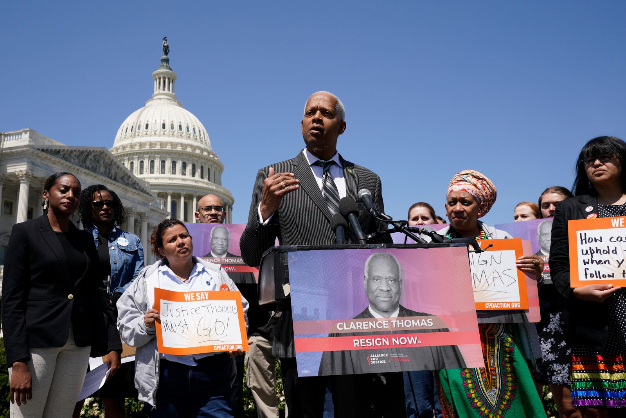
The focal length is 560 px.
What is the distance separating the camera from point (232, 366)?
3.97m

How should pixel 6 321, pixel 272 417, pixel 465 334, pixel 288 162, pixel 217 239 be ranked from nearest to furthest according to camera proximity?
pixel 465 334 → pixel 288 162 → pixel 6 321 → pixel 272 417 → pixel 217 239

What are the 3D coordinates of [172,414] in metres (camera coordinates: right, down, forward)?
(-0.92, 1.34, 3.70)

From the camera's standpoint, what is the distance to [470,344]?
1.96 metres

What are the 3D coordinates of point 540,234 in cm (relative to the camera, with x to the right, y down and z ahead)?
(207, 24, 515)

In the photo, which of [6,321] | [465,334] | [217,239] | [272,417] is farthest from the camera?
[217,239]

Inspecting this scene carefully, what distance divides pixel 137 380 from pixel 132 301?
558 mm

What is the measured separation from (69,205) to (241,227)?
9.25ft

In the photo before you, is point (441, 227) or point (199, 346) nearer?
point (199, 346)

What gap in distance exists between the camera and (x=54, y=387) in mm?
3537

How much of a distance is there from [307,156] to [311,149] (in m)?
0.04

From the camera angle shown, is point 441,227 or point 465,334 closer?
point 465,334

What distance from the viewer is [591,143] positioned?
3238 millimetres

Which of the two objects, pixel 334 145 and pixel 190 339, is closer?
pixel 334 145

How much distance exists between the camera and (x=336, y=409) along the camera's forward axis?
7.18 ft

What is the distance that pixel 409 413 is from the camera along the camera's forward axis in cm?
530

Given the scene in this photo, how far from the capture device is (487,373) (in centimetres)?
323

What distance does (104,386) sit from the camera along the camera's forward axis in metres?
4.59

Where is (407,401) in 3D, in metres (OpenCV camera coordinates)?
(0.91, 1.86, 5.45)

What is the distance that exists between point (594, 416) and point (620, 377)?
0.95 feet

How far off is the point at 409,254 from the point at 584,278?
143 centimetres

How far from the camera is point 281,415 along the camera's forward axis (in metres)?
6.41

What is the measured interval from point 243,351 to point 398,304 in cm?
214
